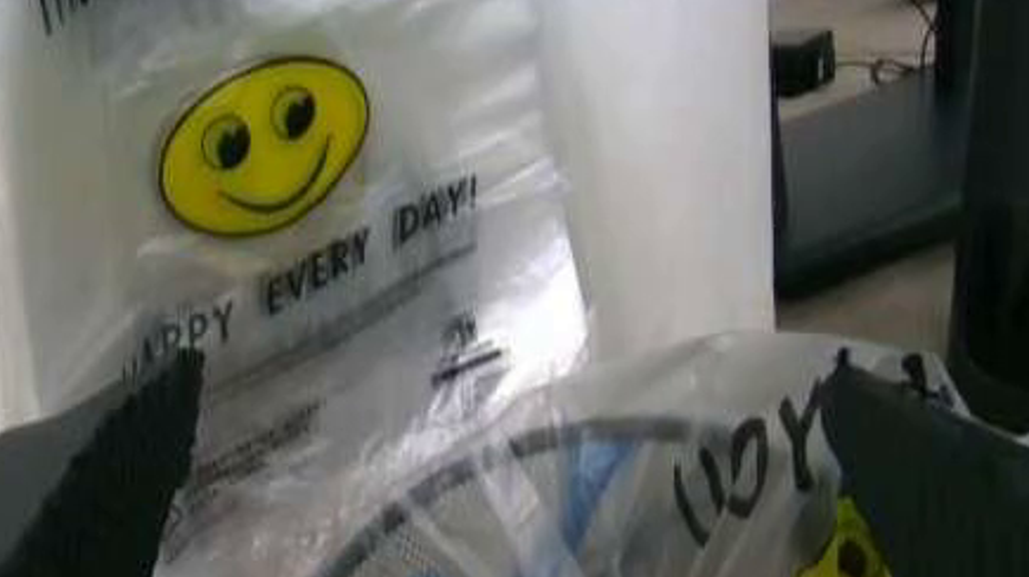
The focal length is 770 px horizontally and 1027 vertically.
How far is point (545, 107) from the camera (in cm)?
45.1
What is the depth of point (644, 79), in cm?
59.7
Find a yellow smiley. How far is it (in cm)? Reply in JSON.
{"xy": [259, 152], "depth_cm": 37.8}
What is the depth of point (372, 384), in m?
0.44
